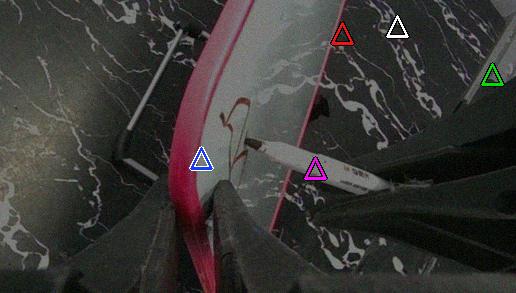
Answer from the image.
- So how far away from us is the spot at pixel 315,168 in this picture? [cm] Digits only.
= 18.5
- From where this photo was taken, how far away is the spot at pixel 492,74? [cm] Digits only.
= 69.5
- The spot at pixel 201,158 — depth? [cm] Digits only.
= 11.4
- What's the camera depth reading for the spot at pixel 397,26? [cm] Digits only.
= 60.9
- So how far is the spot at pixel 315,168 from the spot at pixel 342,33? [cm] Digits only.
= 39.5
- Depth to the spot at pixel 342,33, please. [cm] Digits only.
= 54.7
